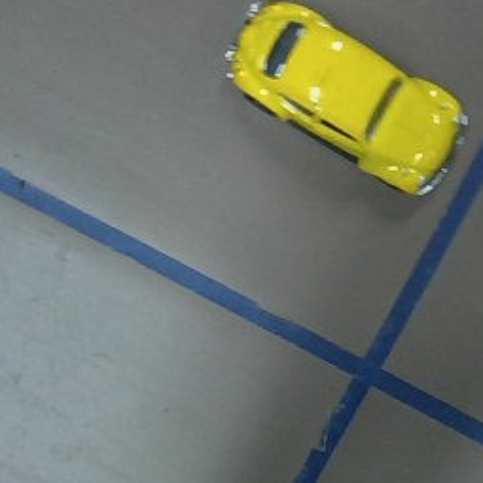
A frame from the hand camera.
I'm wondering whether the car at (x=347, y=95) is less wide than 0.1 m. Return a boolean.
true

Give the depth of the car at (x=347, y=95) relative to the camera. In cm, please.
38 cm

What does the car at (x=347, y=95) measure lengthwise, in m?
0.11 m

